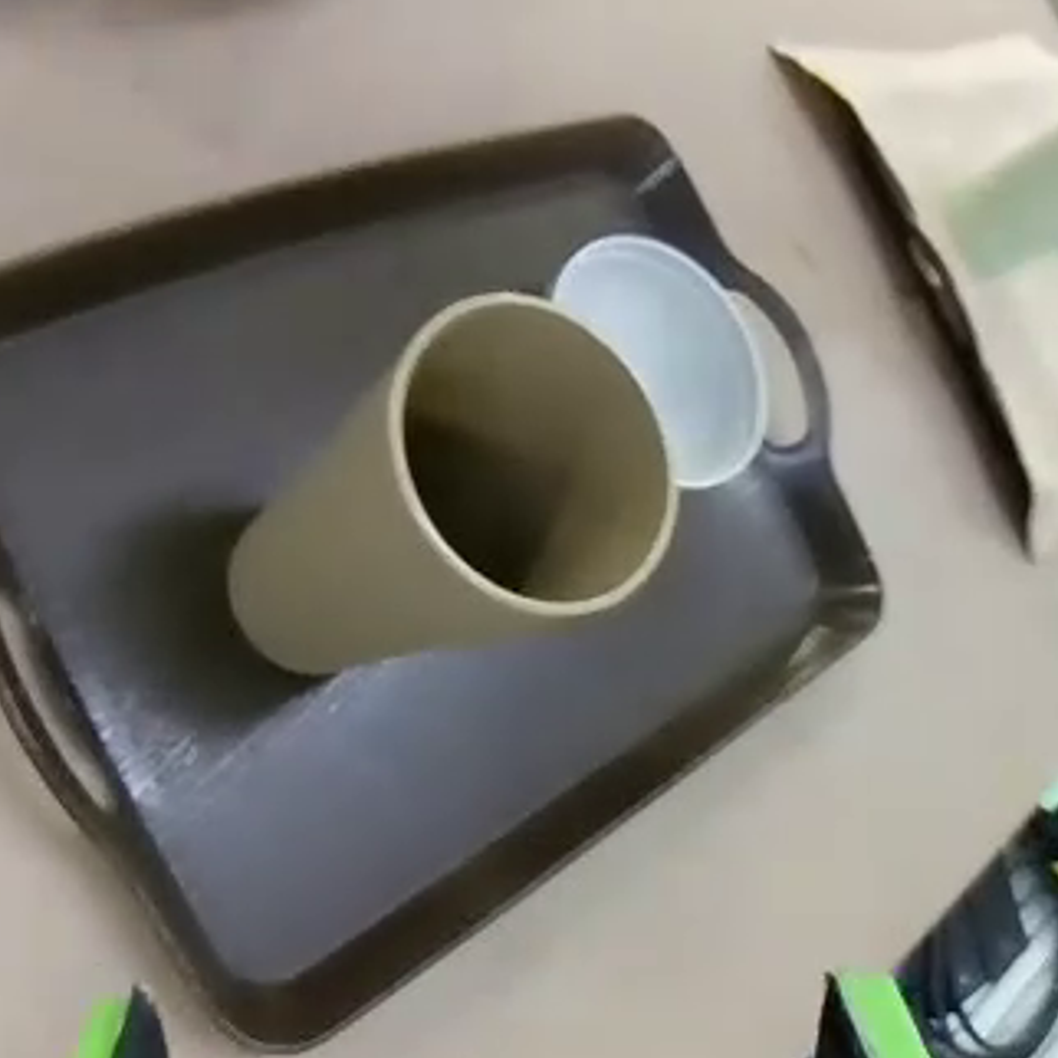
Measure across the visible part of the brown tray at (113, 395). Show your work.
Physical size ≈ 28.7 cm
Opposite edges: (181, 214), (613, 819)
Size in pixels = √((613 - 181)² + (819 - 214)²) = 743 px
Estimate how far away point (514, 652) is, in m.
0.480
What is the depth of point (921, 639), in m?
0.642
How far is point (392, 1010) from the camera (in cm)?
42.6
